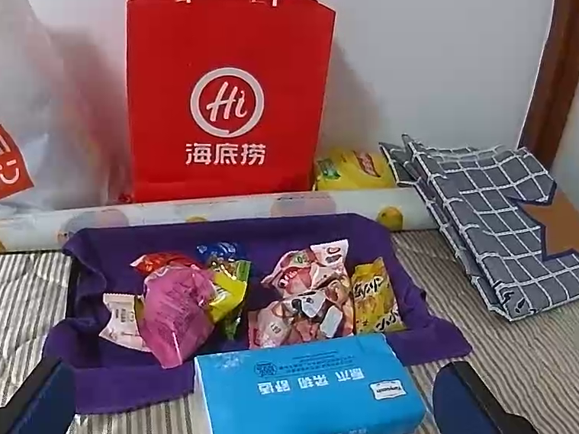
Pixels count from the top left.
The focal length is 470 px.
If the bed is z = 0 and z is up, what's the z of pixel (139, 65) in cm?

20.2

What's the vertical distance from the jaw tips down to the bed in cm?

22.0

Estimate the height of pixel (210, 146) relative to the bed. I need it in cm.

10.1

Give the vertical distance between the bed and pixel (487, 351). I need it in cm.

0.0

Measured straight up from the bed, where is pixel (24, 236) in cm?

3.0

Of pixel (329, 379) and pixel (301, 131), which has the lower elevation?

pixel (329, 379)

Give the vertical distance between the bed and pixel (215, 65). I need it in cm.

20.1

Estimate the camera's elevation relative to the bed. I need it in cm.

32.0

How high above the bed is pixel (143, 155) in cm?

9.0

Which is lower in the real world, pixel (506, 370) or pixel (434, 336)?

pixel (506, 370)

